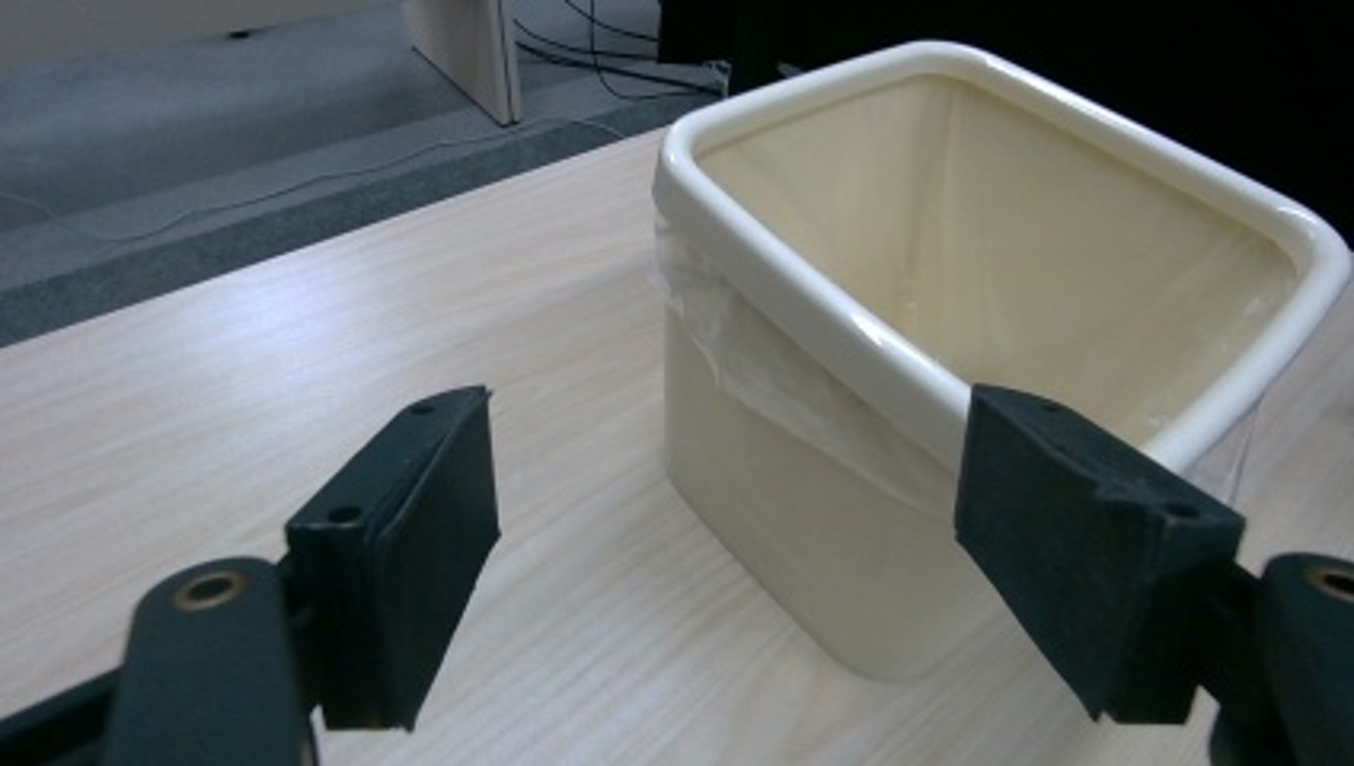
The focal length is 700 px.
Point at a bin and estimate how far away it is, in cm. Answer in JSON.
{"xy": [937, 231], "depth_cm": 30.6}
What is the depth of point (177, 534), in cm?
27.2
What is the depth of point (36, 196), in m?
1.442
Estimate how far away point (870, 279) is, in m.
0.317
